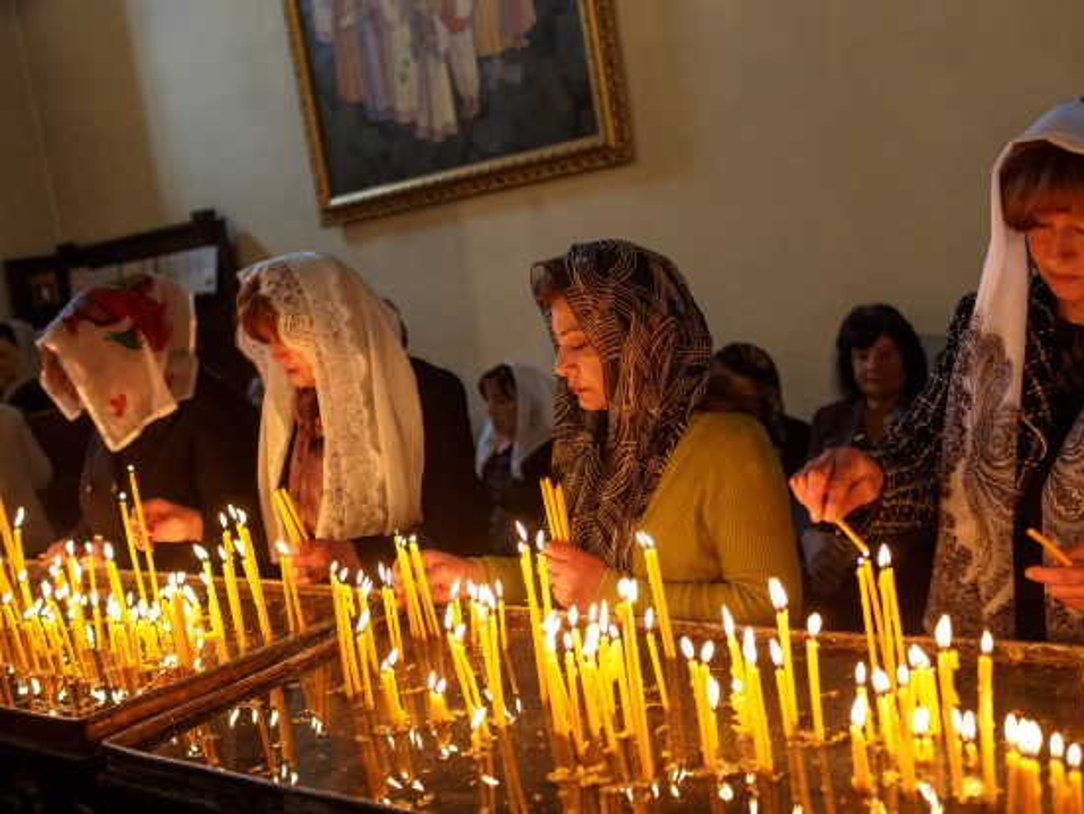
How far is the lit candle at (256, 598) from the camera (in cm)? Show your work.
Opposite edges: (242, 540), (270, 640)
Actual size ≈ 22.3 cm
Size in the image = √((270 − 242)² + (640 − 540)²) = 104 px
Focal length ≈ 1200 px
Depth = focal length × actual size ÷ size in the image = 1200 × 22.3 ÷ 104 = 257.3 cm
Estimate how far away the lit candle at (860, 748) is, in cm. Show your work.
Opposite edges: (858, 693), (863, 792)
Actual size ≈ 12.4 cm
Size in the image = √((863 − 858)² + (792 − 693)²) = 99 px
Depth = focal length × actual size ÷ size in the image = 1200 × 12.4 ÷ 99 = 150.3 cm
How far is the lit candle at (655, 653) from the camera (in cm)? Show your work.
Opposite edges: (646, 609), (665, 710)
Actual size ≈ 15.8 cm
Size in the image = √((665 − 646)² + (710 − 609)²) = 103 px
Depth = focal length × actual size ÷ size in the image = 1200 × 15.8 ÷ 103 = 184.1 cm
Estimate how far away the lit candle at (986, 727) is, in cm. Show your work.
Opposite edges: (984, 631), (990, 802)
Actual size ≈ 21.0 cm
Size in the image = √((990 − 984)² + (802 − 631)²) = 171 px
Depth = focal length × actual size ÷ size in the image = 1200 × 21.0 ÷ 171 = 147.4 cm
